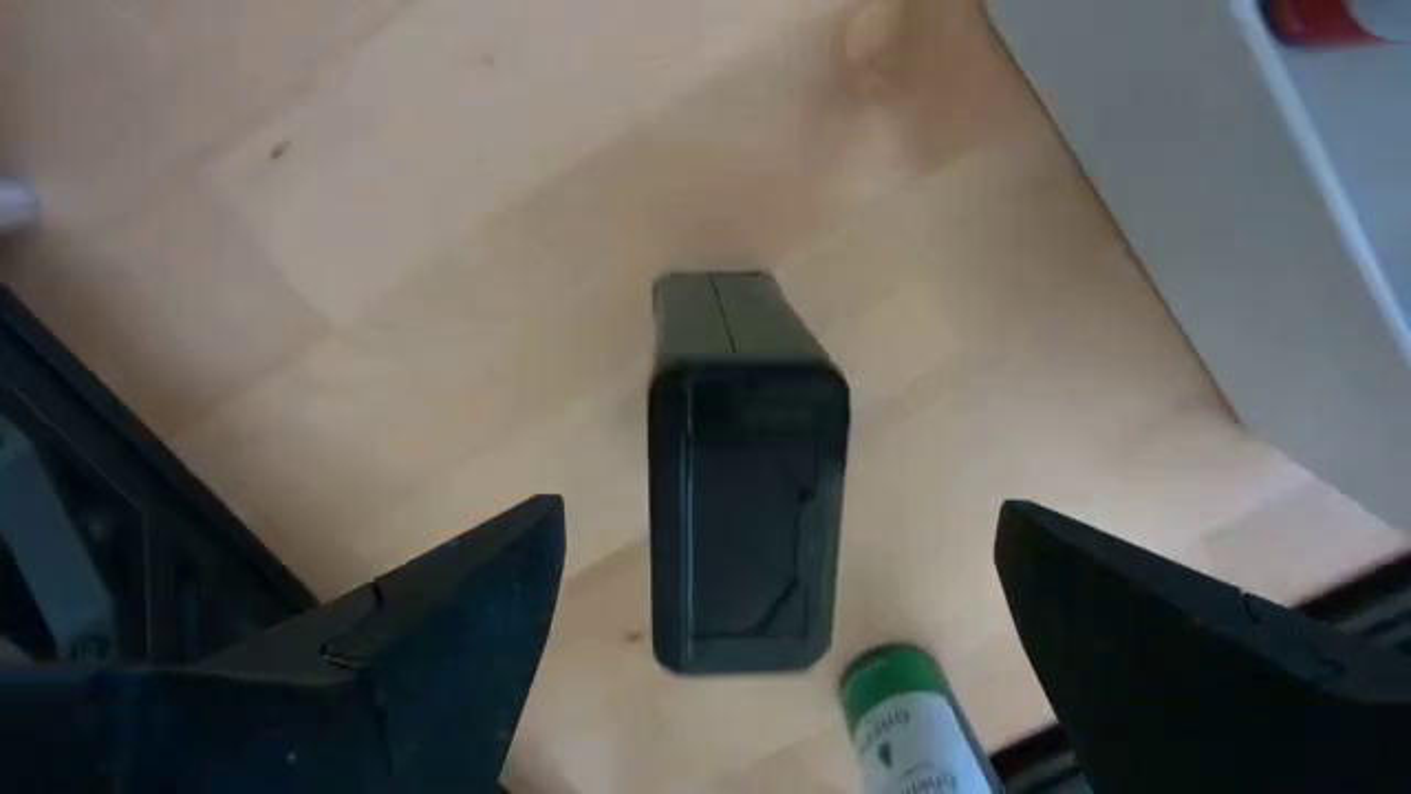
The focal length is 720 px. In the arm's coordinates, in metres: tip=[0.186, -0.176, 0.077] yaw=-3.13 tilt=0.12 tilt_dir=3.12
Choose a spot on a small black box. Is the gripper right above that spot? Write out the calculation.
Small black box: at (748, 464)
Going straight down, the gripper lands at: (775, 522)
Gap right in the picture: about -0.005 m
Gap up in the picture: about 0.010 m
Picture right, in the arm's axes = (cos(yaw), sin(yaw)) = (cos(-3.13), sin(-3.13)) = (-1.000, -0.012)
Picture up, in the arm's axes = (-sin(yaw), cos(yaw)) = (0.012, -1.000)
Move = gap right * picture right + gap up * picture up = -0.005 * (-1.000, -0.012) + 0.010 * (0.012, -1.000) = (0.005, -0.010) m
Target = tip + move = (0.186, -0.176) + (0.005, -0.010) = (0.191, -0.186) m
Distance to move = sqrt(0.005^2 + (-0.010)^2) = 0.011 m
Lined up (within 0.02 m)? 0.011 < 0.02, so yes
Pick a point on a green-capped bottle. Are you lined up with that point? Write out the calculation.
Green-capped bottle: at (905, 726)
Going straight down, the gripper lands at: (775, 522)
Gap right in the picture: about 0.052 m
Gap up in the picture: about -0.103 m
Picture right, in the arm's axes = (cos(yaw), sin(yaw)) = (cos(-3.13), sin(-3.13)) = (-1.000, -0.012)
Picture up, in the arm's axes = (-sin(yaw), cos(yaw)) = (0.012, -1.000)
Move = gap right * picture right + gap up * picture up = 0.052 * (-1.000, -0.012) + (-0.103) * (0.012, -1.000) = (-0.053, 0.102) m
Target = tip + move = (0.186, -0.176) + (-0.053, 0.102) = (0.133, -0.074) m
Distance to move = sqrt((-0.053)^2 + 0.102^2) = 0.115 m
Lined up (within 0.02 m)? 0.115 >= 0.02, so no
